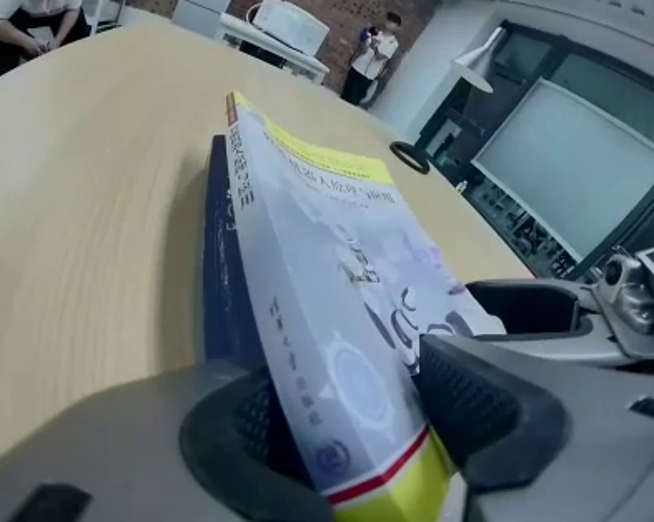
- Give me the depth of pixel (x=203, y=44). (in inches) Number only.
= 20.6
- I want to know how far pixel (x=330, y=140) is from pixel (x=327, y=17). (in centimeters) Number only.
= 352.2
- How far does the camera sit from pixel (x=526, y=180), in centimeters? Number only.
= 186.2
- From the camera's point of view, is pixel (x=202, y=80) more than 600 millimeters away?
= nope
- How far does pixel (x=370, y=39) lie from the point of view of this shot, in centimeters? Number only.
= 262.1
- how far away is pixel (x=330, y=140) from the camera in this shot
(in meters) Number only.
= 0.455
